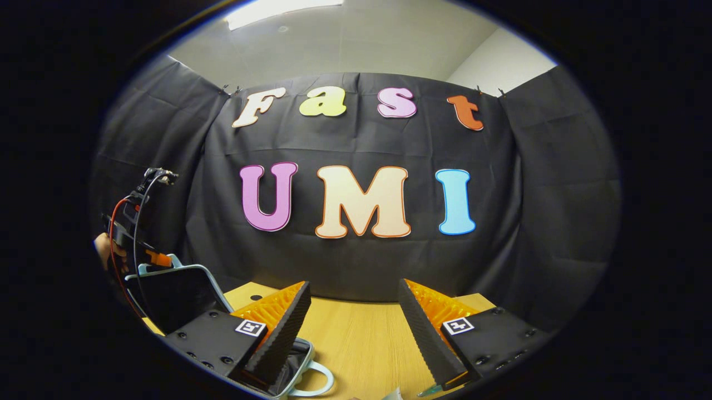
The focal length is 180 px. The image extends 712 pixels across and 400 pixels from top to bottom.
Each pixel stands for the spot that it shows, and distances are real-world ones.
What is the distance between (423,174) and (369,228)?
0.347 metres

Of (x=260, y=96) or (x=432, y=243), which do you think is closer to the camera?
(x=432, y=243)

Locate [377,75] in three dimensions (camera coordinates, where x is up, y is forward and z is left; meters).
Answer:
(0.886, 0.811, -0.133)

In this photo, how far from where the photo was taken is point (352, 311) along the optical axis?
0.591 meters

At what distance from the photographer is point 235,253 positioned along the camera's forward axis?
27.47 inches

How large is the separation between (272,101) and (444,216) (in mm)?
1129

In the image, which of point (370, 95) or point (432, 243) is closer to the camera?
point (432, 243)

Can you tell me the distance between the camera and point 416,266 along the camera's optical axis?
66.6 centimetres

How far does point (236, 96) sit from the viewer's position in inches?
32.46

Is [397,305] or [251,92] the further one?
[251,92]

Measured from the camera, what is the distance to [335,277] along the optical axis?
26.66 inches

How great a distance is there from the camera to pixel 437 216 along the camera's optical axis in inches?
27.13

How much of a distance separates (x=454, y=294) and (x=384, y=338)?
43.9cm

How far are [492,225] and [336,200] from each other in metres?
0.737

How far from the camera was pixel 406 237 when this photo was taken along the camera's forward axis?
681mm

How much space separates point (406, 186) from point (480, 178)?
1.282 feet

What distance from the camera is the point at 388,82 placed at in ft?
2.622

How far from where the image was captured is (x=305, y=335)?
1.342ft

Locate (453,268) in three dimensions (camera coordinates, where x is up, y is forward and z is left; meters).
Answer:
(-0.315, 0.658, -0.428)

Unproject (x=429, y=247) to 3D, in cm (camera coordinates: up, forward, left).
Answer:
(-19.8, 67.2, -29.9)

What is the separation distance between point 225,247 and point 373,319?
2.543 feet
